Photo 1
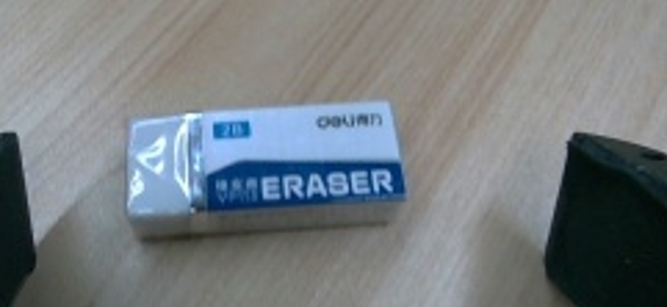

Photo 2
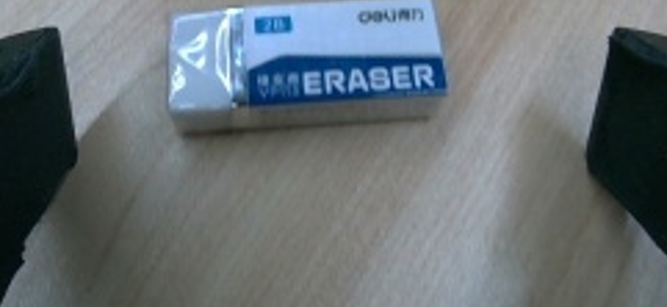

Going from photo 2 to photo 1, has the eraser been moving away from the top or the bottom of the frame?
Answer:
the top
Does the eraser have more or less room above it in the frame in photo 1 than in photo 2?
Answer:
more
